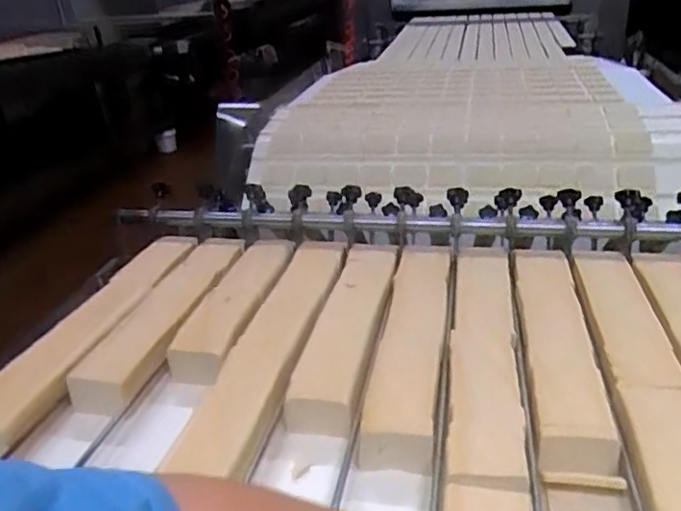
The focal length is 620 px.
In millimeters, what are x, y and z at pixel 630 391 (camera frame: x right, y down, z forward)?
(323, 151, 693)

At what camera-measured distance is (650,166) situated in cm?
143.2

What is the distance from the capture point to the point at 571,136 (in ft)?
5.266

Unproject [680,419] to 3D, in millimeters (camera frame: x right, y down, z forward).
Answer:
(353, 170, 646)

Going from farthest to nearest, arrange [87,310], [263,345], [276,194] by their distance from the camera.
[276,194]
[87,310]
[263,345]

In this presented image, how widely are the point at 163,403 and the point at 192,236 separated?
1.327 ft

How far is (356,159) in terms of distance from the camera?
154.9cm

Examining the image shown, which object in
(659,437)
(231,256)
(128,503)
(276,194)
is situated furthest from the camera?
(276,194)

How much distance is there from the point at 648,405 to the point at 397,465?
0.913ft

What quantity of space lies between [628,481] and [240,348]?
18.44 inches

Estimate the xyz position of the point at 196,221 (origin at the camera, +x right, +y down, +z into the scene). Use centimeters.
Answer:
(-25.8, -6.1, 111.7)

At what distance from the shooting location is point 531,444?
0.638m

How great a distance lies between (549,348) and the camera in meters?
0.776

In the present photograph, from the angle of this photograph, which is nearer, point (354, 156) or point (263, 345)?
point (263, 345)

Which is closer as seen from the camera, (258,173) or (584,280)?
(584,280)

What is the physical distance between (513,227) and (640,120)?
761mm

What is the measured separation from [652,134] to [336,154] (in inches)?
30.01

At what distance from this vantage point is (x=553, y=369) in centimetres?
73.8

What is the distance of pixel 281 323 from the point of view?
0.842m

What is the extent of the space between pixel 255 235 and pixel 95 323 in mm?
350

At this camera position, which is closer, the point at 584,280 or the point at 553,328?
the point at 553,328

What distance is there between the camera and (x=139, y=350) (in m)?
0.809

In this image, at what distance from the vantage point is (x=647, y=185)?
1.414 meters
